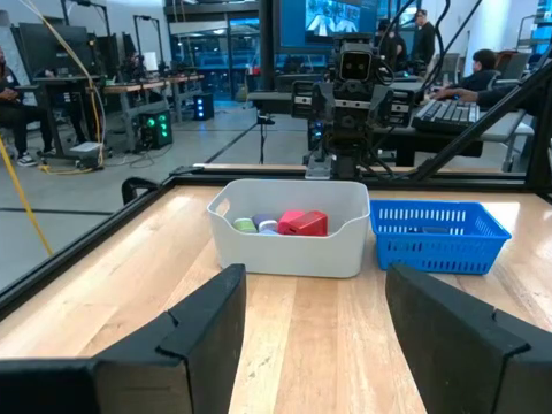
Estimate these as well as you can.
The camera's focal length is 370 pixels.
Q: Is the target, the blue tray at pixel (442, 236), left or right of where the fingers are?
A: Right
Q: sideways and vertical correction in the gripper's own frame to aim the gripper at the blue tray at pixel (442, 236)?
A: Right 17.2 centimeters / down 11.5 centimeters
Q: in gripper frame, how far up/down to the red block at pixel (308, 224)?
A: Down 12.7 centimeters
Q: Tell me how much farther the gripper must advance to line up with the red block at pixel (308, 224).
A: 35.4 centimeters
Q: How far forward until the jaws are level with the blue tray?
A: 28.9 centimeters
